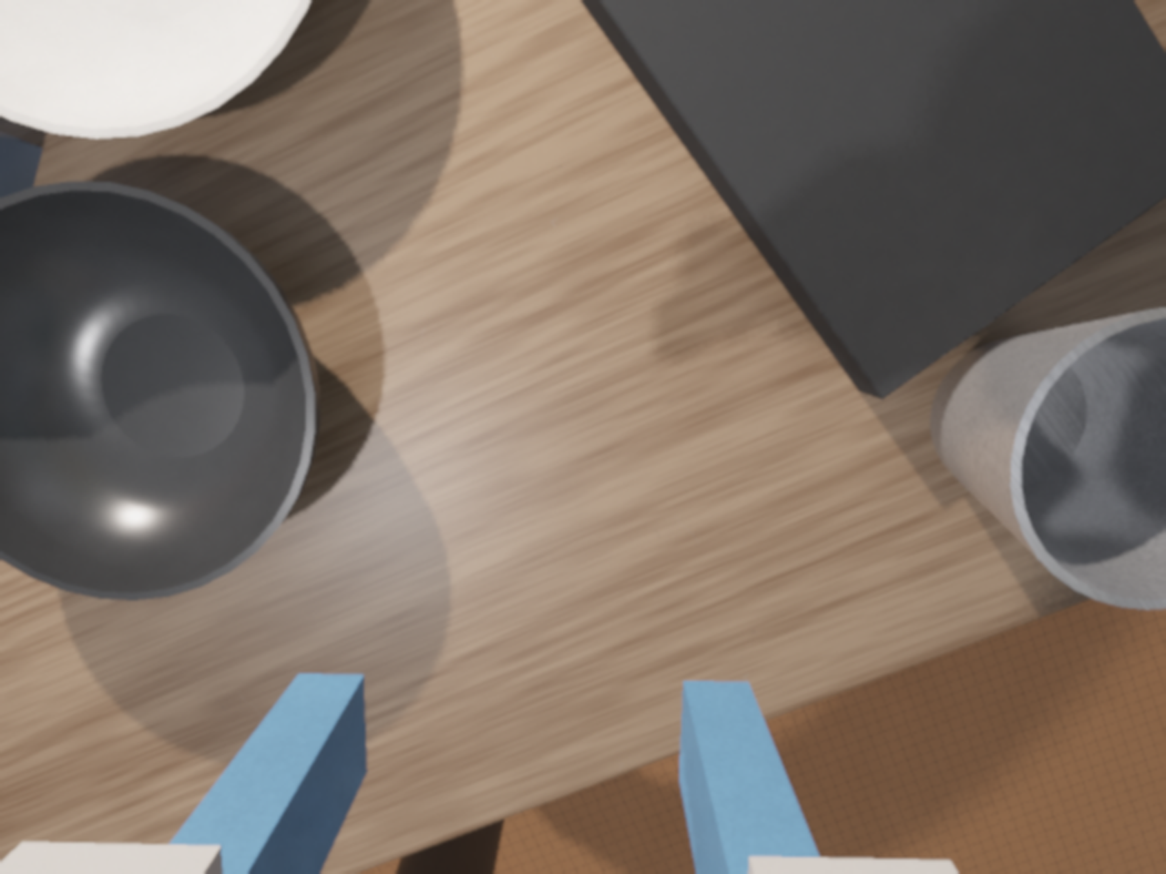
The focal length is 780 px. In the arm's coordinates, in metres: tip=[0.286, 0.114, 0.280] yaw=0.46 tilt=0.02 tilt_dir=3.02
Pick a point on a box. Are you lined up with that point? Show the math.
Box: at (908, 150)
Where the gripper would land: (570, 471)
Gap right in the picture ≈ 0.118 m
Gap up in the picture ≈ 0.125 m
Picture right, in the arm's axes = (cos(yaw), sin(yaw)) = (cos(0.46), sin(0.46)) = (0.896, 0.444)
Picture up, in the arm's axes = (-sin(yaw), cos(yaw)) = (-0.444, 0.896)
Move = gap right · picture right + gap up · picture up = 0.118 · (0.896, 0.444) + 0.125 · (-0.444, 0.896) = (0.050, 0.164) m
Target = tip + move = (0.286, 0.114) + (0.050, 0.164) = (0.336, 0.278) m
Distance to move = √(0.050² + 0.164²) = 0.171 m
Lined up (within 0.02 m)? 0.171 ≥ 0.02, so no
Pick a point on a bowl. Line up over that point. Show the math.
Bowl: at (143, 394)
Where the gripper would land: (570, 471)
Gap right in the picture ≈ -0.176 m
Gap up in the picture ≈ 0.030 m
Picture right, in the arm's axes = (cos(yaw), sin(yaw)) = (cos(0.46), sin(0.46)) = (0.896, 0.444)
Picture up, in the arm's axes = (-sin(yaw), cos(yaw)) = (-0.444, 0.896)
Move = gap right · picture right + gap up · picture up = -0.176 · (0.896, 0.444) + 0.030 · (-0.444, 0.896) = (-0.171, -0.051) m
Target = tip + move = (0.286, 0.114) + (-0.171, -0.051) = (0.115, 0.063) m
Distance to move = √((-0.171)² + (-0.051)²) = 0.178 m
Lined up before the move (within 0.02 m)? 0.178 ≥ 0.02, so no
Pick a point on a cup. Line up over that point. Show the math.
Cup: at (1070, 448)
Where the gripper would land: (570, 471)
Gap right in the picture ≈ 0.202 m
Gap up in the picture ≈ 0.015 m
Picture right, in the arm's axes = (cos(yaw), sin(yaw)) = (cos(0.46), sin(0.46)) = (0.896, 0.444)
Picture up, in the arm's axes = (-sin(yaw), cos(yaw)) = (-0.444, 0.896)
Move = gap right · picture right + gap up · picture up = 0.202 · (0.896, 0.444) + 0.015 · (-0.444, 0.896) = (0.174, 0.103) m
Target = tip + move = (0.286, 0.114) + (0.174, 0.103) = (0.460, 0.217) m
Distance to move = √(0.174² + 0.103²) = 0.202 m
Lined up before the move (within 0.02 m)? 0.202 ≥ 0.02, so no
